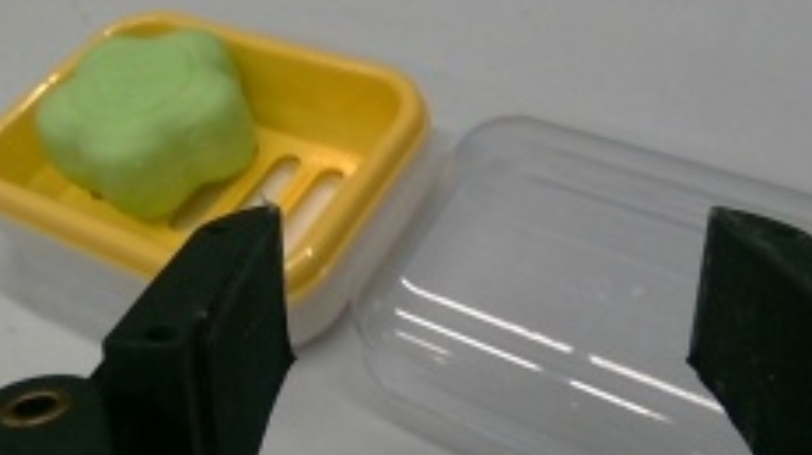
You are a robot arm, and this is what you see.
[request] how wide the green flower-shaped soap seen at (145,117) is?
(A) 0.059 m (B) 0.039 m
[reply] (A) 0.059 m
